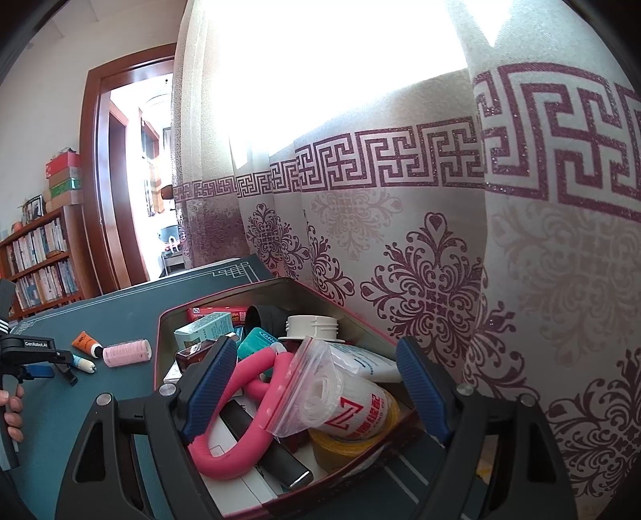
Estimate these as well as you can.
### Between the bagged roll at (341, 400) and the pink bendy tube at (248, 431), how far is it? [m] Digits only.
0.057

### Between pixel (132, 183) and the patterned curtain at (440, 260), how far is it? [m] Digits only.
2.973

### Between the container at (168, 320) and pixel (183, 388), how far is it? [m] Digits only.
0.219

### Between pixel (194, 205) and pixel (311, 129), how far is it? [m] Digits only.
0.467

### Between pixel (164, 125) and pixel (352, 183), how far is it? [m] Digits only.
5.167

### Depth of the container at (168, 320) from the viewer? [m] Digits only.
0.249

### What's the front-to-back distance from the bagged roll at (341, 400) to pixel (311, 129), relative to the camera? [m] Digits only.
0.105

